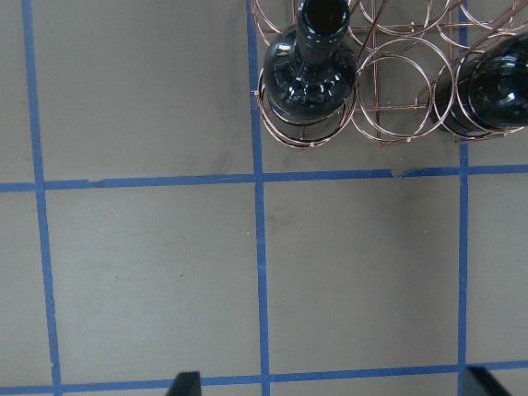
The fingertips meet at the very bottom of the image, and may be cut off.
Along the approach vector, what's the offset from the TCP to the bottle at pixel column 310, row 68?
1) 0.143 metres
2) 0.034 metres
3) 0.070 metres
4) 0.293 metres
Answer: 1
